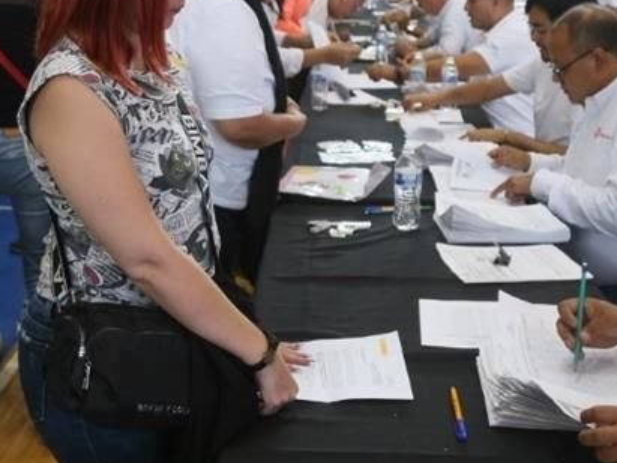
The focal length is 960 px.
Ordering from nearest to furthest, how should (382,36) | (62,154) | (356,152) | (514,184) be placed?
(62,154) → (514,184) → (356,152) → (382,36)

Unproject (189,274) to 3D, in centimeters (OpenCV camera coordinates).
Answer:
(-16, 6, 130)

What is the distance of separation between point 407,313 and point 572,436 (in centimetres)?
50

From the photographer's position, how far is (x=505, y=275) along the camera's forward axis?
2.10 meters

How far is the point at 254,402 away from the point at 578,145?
1655 mm

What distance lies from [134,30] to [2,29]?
1510 mm

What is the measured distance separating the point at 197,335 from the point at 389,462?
1.05 ft

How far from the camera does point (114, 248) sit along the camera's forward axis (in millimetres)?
1258

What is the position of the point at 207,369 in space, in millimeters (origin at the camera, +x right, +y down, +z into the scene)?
(-142, 191, 1351)

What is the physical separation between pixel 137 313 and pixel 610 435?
646mm

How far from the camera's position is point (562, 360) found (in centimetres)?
165

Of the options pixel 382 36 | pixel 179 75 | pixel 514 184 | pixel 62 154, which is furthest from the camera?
pixel 382 36

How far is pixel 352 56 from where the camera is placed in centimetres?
383

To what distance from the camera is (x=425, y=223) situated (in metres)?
2.48

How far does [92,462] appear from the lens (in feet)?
4.65

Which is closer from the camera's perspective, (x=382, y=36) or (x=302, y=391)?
(x=302, y=391)

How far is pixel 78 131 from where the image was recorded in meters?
1.23

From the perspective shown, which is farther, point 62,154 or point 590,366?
point 590,366

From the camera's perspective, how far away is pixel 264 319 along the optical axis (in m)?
1.85

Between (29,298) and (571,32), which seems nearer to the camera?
(29,298)

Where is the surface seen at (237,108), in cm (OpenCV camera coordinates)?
(-18, -31, 239)

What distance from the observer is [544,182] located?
8.44ft

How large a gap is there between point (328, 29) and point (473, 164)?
3094mm
